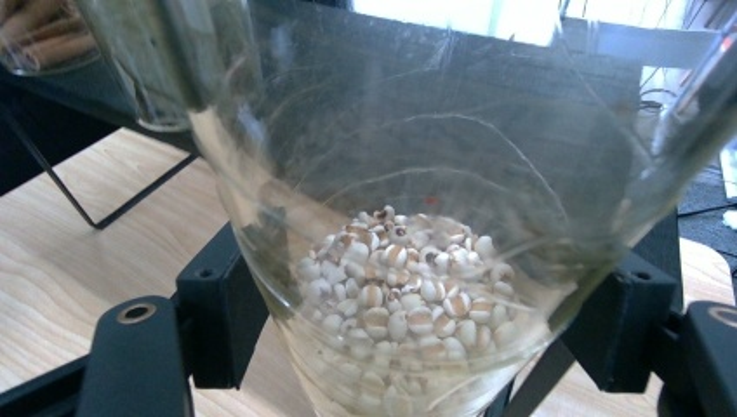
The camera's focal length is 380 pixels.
Q: Judging by depth only, is the point at (164,124) nearer to the viewer than the point at (595,304)? Reply YES or NO.
A: NO
Q: Straight-line distance, the point at (258,384) to the point at (115,264) (inches)?
A: 8.5 inches
Q: If you measured from the camera, would the point at (96,225) or the point at (258,384) be closer?
A: the point at (258,384)
Q: Let me know the depth of the point at (624,325). (Unit: inches)
A: 2.9 inches
Q: Of the two, the point at (51,52) and the point at (115,264), which is closest to the camera?
A: the point at (51,52)
Q: How far is the point at (624,325) to the point at (51,52) (inches)?
A: 13.2 inches
